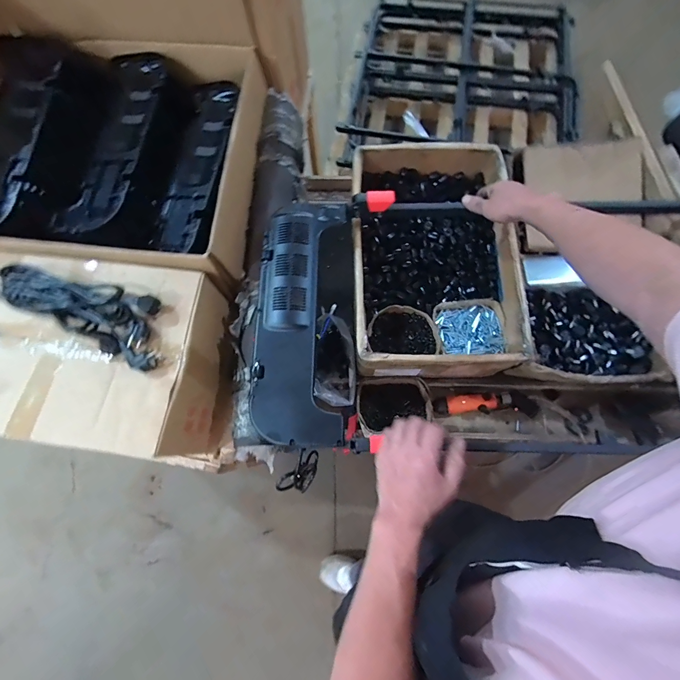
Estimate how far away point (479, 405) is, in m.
0.804
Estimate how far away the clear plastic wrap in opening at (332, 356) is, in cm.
78.4
